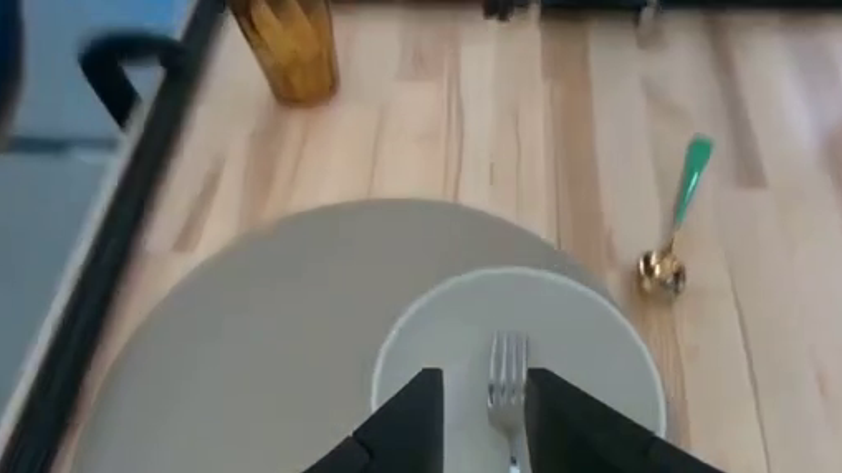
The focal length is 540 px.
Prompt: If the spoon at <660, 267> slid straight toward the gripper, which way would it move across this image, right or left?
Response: Left

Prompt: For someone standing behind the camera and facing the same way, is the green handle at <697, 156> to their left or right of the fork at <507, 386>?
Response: Right

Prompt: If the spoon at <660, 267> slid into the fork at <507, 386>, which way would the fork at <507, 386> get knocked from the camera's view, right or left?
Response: Left

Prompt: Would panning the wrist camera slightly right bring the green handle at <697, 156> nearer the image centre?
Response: Yes

